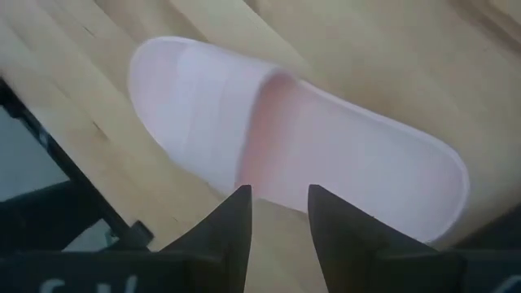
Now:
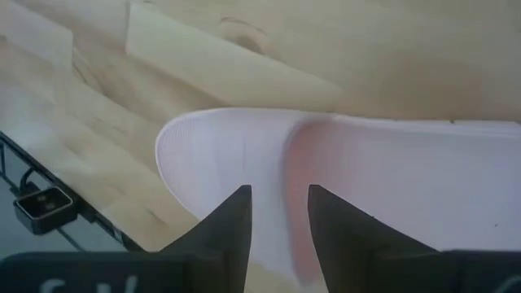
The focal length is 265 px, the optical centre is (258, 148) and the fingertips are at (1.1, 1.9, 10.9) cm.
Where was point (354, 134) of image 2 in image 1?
[309, 100]
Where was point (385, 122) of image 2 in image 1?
[334, 99]
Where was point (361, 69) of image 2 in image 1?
[328, 55]
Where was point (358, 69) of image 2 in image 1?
[326, 54]
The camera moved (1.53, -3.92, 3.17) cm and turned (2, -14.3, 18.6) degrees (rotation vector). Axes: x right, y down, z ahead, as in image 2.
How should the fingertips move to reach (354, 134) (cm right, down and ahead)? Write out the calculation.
In image 1: (309, 100)
Lens distortion: small
Without the rotation = (309, 100) rotated by (-2, 14.3, -18.6) degrees = (362, 80)
Shift in y = 80 - 134 = -54 px
Pixels from centre = 80 - 148 = -68 px
Depth = (focal length * move down - pixels from centre * move ahead) / shift = (265 * (-3.92) - (-68) * 3.17) / (-54) = (-1038.8 - (-215.56)) / (-54) = -823.24 / (-54) = 15.2 cm
Right of the camera = (x - centre x) * depth / focal length = (354 - 258) * 15.2 / 265 = 5.5 cm
Down from the camera = (y - centre y) * depth / focal length = (134 - 148) * 15.2 / 265 = -0.8 cm
From the fingertips = (right, down, depth) - fingertips = (5.5, -0.8, 15.2) - (1.1, 1.9, 10.9) = (4.4, -2.7, 4.3) cm
Would closing now pinch that exact spot? no
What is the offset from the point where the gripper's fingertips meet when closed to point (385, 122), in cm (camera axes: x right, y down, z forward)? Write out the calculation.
In image 1: (334, 99)
Lens distortion: small
Without the rotation = (334, 99) rotated by (-2, 14.3, -18.6) degrees = (389, 69)
Shift in y = 69 - 122 = -53 px
Pixels from centre = 69 - 148 = -79 px
Depth = (focal length * move down - pixels from centre * move ahead) / shift = (265 * (-3.92) - (-79) * 3.17) / (-53) = (-1038.8 - (-250.43)) / (-53) = -788.37 / (-53) = 14.9 cm
Right of the camera = (x - centre x) * depth / focal length = (385 - 258) * 14.9 / 265 = 7.1 cm
Down from the camera = (y - centre y) * depth / focal length = (122 - 148) * 14.9 / 265 = -1.5 cm
From the fingertips = (right, down, depth) - fingertips = (7.1, -1.5, 14.9) - (1.1, 1.9, 10.9) = (6.0, -3.4, 4.0) cm
Would closing now pinch that exact spot? no
